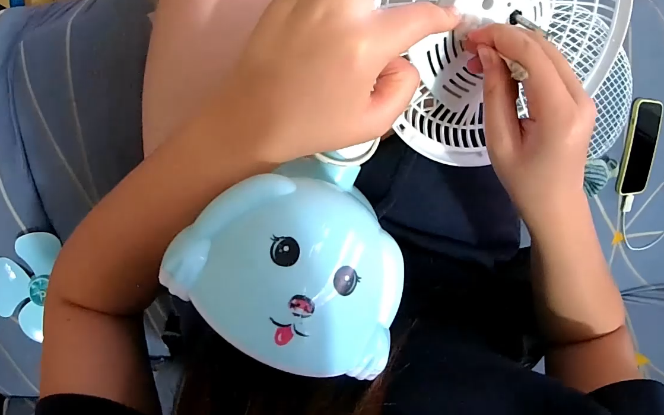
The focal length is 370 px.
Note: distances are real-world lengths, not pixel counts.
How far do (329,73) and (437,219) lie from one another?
0.668ft

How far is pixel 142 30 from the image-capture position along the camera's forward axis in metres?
0.332

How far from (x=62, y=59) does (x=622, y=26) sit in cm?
55.5

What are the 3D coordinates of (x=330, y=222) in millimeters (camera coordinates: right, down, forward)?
(-1, 7, 172)

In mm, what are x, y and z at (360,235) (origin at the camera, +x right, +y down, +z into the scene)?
(14, 14, 178)

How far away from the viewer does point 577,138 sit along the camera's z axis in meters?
0.159

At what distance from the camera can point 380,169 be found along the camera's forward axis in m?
0.301

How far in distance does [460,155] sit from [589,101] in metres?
0.111

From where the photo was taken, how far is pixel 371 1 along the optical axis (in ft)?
0.489

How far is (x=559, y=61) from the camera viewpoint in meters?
0.156

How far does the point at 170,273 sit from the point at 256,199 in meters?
0.056

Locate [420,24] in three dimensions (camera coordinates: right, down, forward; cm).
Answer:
(4.2, -8.5, 15.3)

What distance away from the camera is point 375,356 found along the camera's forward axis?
182mm

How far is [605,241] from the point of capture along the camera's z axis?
1.535 feet

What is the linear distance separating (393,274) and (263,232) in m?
0.072

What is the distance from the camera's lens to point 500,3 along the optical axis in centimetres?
18.6

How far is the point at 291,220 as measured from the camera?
16.6 centimetres

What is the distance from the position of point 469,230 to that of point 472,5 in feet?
0.666
